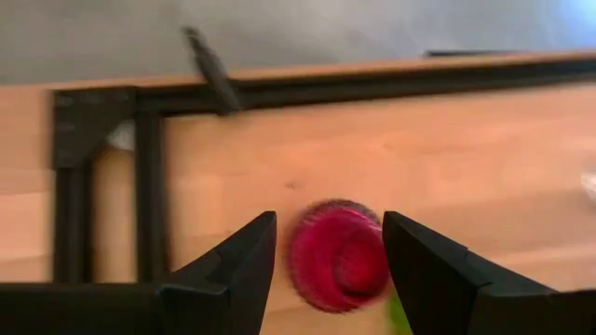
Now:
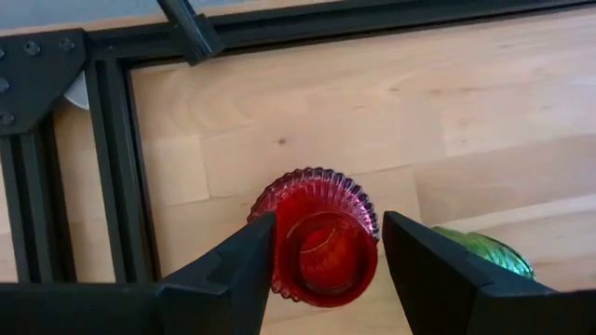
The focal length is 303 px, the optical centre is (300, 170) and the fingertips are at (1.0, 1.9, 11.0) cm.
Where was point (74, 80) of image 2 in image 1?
[119, 125]
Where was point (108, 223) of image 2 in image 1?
[134, 251]
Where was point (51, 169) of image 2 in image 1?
[88, 200]
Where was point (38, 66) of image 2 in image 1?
[96, 113]
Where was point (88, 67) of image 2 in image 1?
[137, 116]
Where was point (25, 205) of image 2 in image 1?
[63, 230]
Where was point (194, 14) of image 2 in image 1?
[226, 77]
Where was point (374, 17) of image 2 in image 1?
[374, 86]
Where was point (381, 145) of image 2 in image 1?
[377, 192]
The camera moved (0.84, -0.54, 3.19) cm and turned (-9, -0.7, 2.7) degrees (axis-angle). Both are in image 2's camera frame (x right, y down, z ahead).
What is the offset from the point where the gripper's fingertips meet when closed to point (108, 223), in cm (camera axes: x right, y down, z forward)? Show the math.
In image 1: (134, 251)
Lens distortion: small
With the camera's turn undone = (134, 251) rotated by (9, 0.7, -2.7) degrees = (146, 209)
Shift in x = 146 − 108 = 38 px
Pixels from centre = 146 − 300 = -154 px
Depth = (focal length × move right − pixels from centre × move ahead) ÷ shift = (303 × 0.84 − (-154) × 3.19) ÷ 38 = (254.52 − (-491.26)) ÷ 38 = 745.78 ÷ 38 = 19.6 cm
Right of the camera ≈ -12.6 cm
Down from the camera ≈ 3.5 cm
From the fingertips = (right, down, depth) − fingertips = (-12.6, 3.5, 19.6) − (1.0, 1.9, 11.0) = (-13.6, 1.6, 8.6) cm
Is that point where the fingertips would close? no
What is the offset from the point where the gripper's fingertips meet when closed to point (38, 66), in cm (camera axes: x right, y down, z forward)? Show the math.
In image 1: (96, 113)
Lens distortion: small
With the camera's turn undone = (96, 113) rotated by (9, 0.7, -2.7) degrees = (90, 73)
Shift in x = 90 − 38 = 52 px
Pixels from centre = 90 − 300 = -210 px
Depth = (focal length × move right − pixels from centre × move ahead) ÷ shift = (303 × 0.84 − (-210) × 3.19) ÷ 52 = (254.52 − (-669.9)) ÷ 52 = 924.42 ÷ 52 = 17.8 cm
Right of the camera ≈ -15.6 cm
Down from the camera ≈ -6.2 cm
From the fingertips = (right, down, depth) − fingertips = (-15.6, -6.2, 17.8) − (1.0, 1.9, 11.0) = (-16.6, -8.1, 6.8) cm
Is that point where the fingertips would close? no
